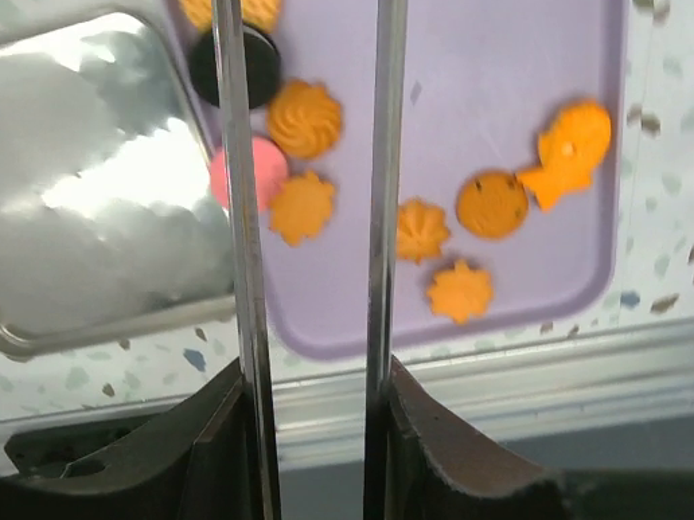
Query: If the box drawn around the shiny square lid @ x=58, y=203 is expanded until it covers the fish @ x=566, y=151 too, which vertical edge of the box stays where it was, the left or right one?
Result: Left
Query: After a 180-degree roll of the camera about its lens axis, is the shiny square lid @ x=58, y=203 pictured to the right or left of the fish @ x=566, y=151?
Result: Right
